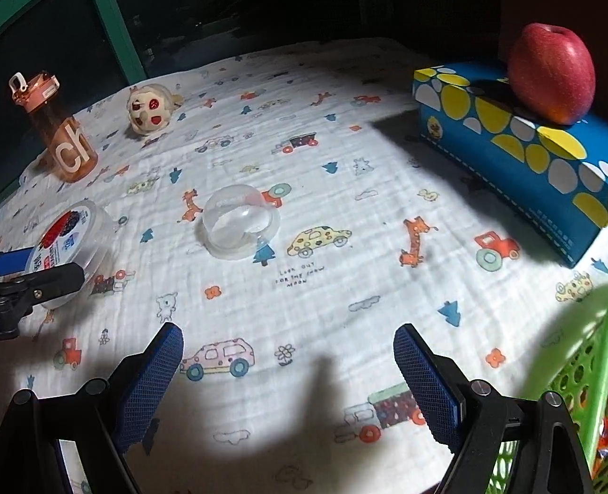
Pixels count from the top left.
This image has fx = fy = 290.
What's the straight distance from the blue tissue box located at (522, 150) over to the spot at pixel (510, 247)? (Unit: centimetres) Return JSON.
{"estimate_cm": 7.6}

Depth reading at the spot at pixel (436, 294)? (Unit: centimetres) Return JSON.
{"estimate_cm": 17.9}

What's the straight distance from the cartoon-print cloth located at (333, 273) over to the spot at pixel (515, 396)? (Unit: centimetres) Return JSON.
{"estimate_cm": 15.3}

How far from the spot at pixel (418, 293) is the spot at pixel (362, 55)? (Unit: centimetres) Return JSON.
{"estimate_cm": 56.5}

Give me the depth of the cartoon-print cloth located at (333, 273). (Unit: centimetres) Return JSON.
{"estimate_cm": 20.7}

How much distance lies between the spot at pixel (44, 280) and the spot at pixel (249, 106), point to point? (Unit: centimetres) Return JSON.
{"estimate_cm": 39.3}

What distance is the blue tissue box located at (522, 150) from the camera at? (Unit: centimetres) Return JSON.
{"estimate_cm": 16.7}

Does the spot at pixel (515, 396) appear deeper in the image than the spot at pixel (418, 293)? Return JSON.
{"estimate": false}

